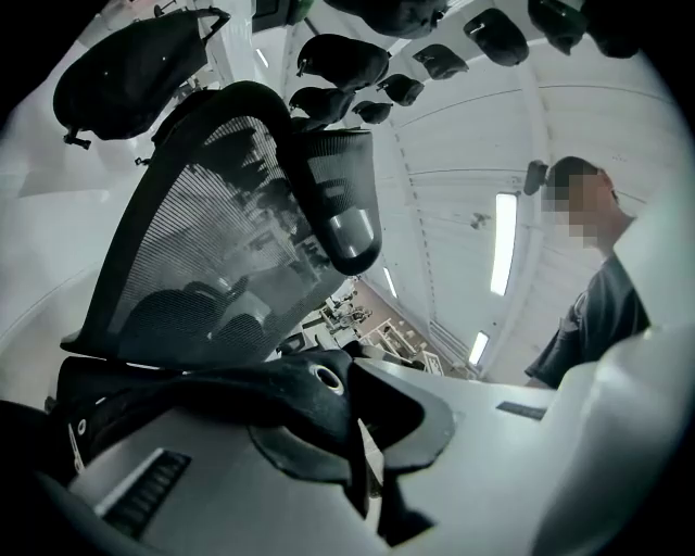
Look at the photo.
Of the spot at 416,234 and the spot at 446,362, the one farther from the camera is the spot at 446,362.
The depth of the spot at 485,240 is 1.80 m.
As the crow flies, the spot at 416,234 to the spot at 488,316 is 2.06 m.
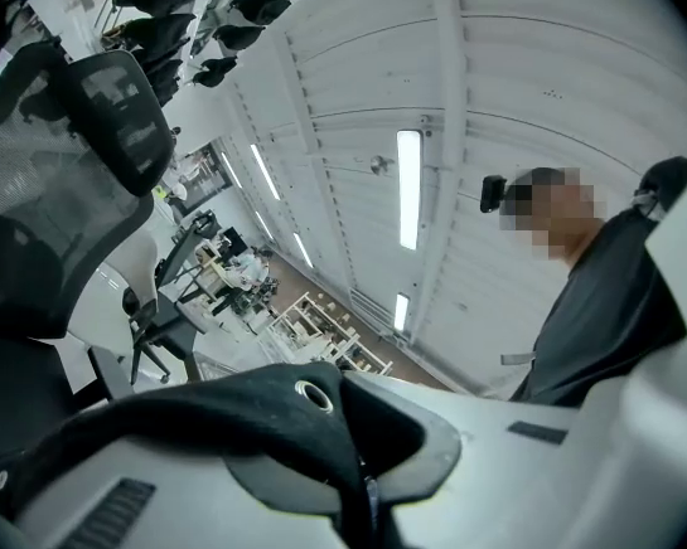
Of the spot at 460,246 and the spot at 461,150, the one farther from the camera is the spot at 460,246.
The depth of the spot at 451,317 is 2.97 m.
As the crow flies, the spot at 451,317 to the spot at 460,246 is 1.51 m.
